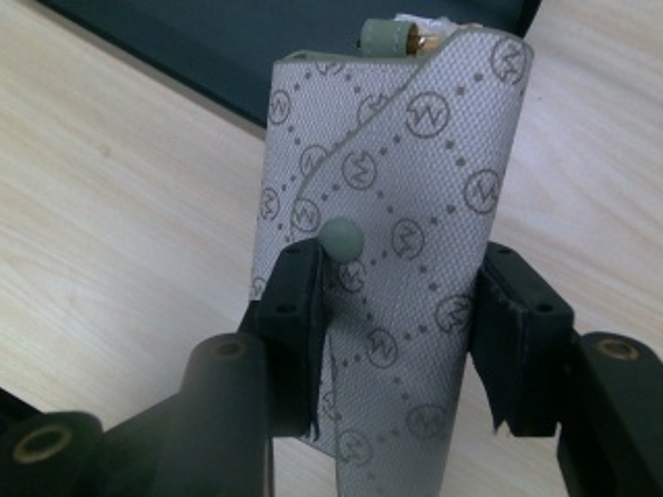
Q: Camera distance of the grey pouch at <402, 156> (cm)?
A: 8.6 cm.
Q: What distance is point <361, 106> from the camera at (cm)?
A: Roughly 9.1 cm from the viewpoint.
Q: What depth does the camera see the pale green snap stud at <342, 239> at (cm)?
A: I'd say 9.4 cm.
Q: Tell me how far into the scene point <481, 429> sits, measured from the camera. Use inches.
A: 9.0 in from the camera.
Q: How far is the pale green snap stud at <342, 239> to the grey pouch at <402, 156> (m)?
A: Estimated: 0.021 m.
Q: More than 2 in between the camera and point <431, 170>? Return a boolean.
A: true
